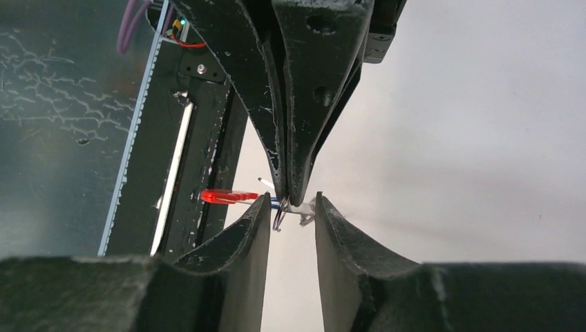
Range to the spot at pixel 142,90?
44 cm
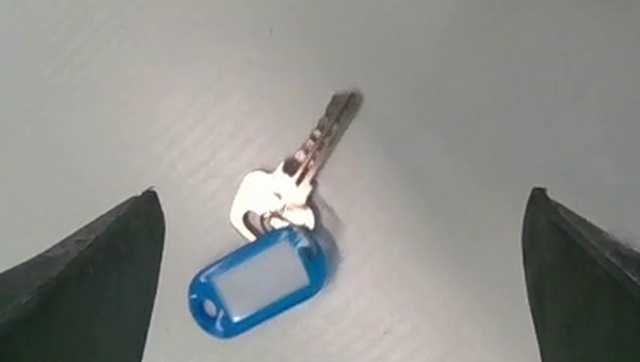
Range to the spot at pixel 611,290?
10 cm
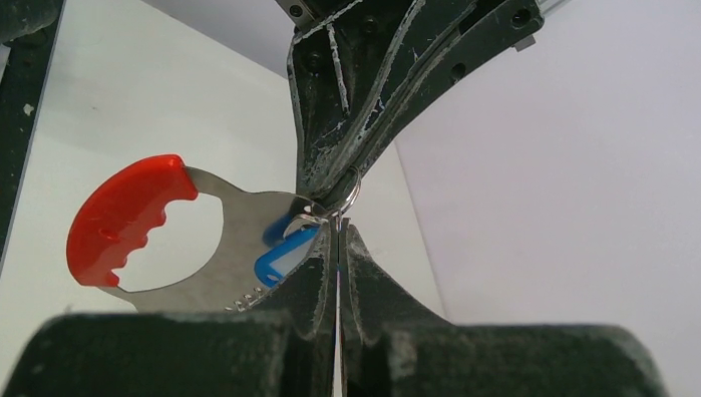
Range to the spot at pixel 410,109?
17 cm
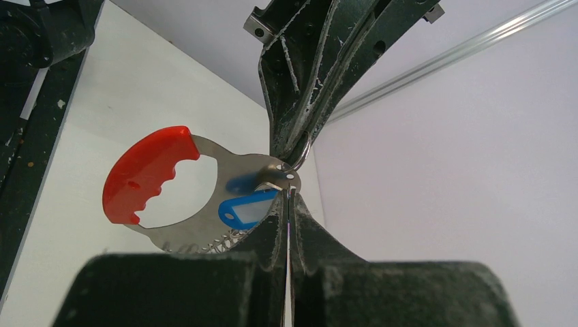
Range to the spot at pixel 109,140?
45 cm
